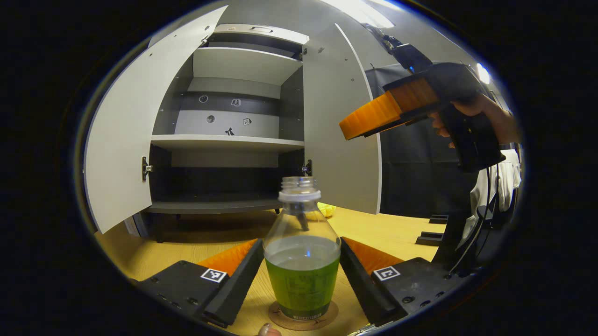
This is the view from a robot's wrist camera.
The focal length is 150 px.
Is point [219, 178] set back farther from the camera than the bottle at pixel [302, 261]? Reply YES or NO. YES
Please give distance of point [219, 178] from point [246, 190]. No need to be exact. 133 mm
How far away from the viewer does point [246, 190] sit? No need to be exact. 634 mm
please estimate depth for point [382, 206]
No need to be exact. 969 mm
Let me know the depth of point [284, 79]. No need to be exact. 652 mm
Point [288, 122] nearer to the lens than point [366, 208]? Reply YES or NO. NO
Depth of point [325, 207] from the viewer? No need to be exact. 559 mm
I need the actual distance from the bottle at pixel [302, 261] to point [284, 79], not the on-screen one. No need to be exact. 840 mm
